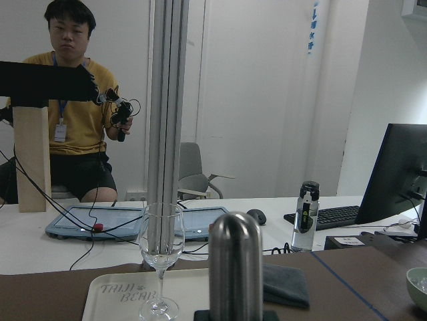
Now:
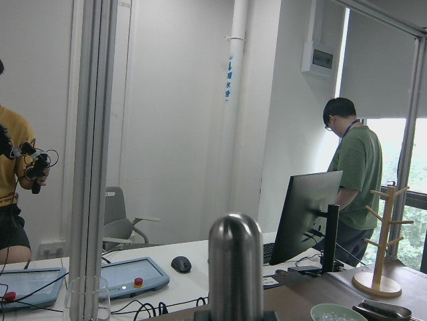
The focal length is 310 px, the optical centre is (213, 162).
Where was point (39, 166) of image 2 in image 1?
[122, 112]
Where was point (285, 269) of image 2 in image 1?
[372, 232]
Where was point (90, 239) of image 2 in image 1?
[168, 172]
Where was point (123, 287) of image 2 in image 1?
[198, 231]
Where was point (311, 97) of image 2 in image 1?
[413, 47]
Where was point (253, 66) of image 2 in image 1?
[344, 12]
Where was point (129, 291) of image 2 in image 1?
[204, 235]
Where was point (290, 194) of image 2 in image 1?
[386, 147]
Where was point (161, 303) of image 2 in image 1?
hidden
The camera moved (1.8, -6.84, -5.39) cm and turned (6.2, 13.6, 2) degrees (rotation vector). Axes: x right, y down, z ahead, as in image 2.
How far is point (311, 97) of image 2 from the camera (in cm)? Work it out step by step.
Match in image 1: (413, 47)
Lens distortion: small
Without the rotation = (413, 47) rotated by (-6.2, -13.6, -2) degrees = (314, 89)
Shift in y = 89 - 97 = -8 px, too small to triangulate
Depth: about 279.0 cm
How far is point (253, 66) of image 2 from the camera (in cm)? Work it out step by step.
Match in image 1: (344, 12)
Lens distortion: small
Without the rotation = (344, 12) rotated by (-6.2, -13.6, -2) degrees = (256, 57)
Shift in y = 57 - 66 = -9 px, too small to triangulate
Depth: about 268.4 cm
